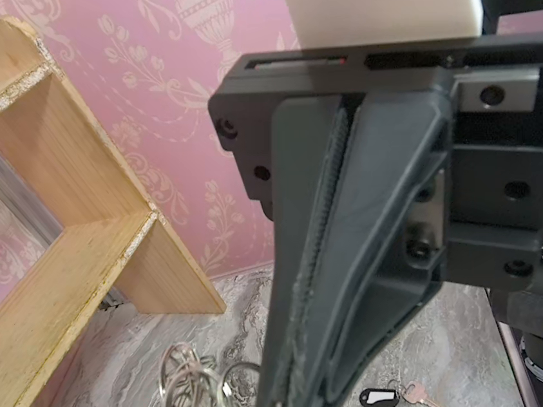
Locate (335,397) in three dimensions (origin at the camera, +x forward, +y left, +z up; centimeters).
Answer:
(9.7, -1.5, -4.2)

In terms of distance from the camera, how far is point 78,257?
59.5 centimetres

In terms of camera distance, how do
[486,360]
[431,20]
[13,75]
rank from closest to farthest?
[431,20], [486,360], [13,75]

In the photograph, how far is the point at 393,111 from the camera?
10.8 cm

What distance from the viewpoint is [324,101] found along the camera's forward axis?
0.386ft

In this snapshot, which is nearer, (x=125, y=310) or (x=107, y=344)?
(x=107, y=344)

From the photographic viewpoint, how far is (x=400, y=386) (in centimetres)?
48.9

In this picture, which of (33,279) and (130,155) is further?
(130,155)

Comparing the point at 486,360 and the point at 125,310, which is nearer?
the point at 486,360

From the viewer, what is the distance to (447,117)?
0.106 meters

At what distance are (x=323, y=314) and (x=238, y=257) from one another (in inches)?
29.90

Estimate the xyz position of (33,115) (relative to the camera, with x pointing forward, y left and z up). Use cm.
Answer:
(55.8, 30.3, 10.2)

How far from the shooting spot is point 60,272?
0.588 meters

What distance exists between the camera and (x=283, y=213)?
0.354 ft

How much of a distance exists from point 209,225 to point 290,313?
724 mm

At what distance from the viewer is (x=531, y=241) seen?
0.128m

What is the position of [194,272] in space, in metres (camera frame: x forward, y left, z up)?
(0.668, 0.121, -0.103)

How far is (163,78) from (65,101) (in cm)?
17.2

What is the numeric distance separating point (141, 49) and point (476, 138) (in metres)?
0.604

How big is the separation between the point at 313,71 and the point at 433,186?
1.80 inches

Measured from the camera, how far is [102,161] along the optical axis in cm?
57.3

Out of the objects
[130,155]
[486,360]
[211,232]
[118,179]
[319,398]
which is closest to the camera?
[319,398]

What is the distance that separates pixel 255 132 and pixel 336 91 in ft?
0.101
